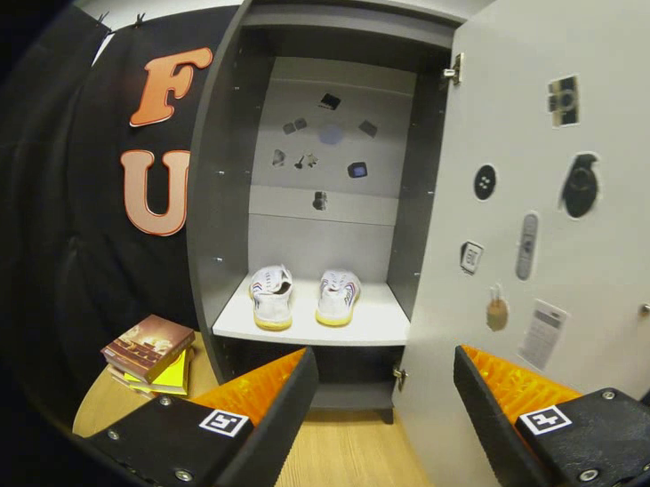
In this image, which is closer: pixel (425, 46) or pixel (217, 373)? Pixel (425, 46).
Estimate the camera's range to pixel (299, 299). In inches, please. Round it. 24 inches.
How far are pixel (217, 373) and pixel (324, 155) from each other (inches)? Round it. 23 inches.
